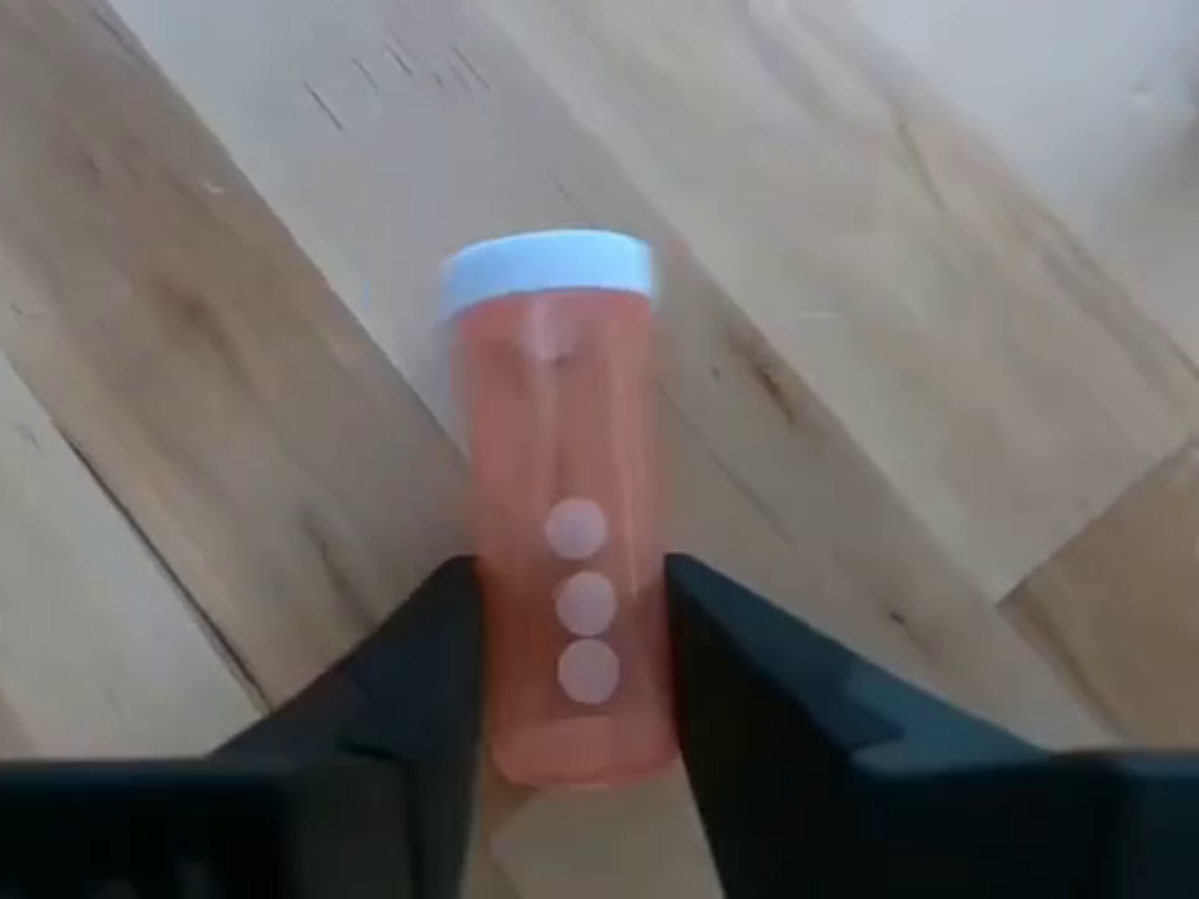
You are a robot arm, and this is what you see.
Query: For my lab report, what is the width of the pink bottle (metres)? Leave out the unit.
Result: 0.023
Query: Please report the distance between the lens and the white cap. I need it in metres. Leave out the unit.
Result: 0.092
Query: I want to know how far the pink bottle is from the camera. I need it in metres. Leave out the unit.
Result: 0.092
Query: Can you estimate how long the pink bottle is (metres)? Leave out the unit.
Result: 0.062
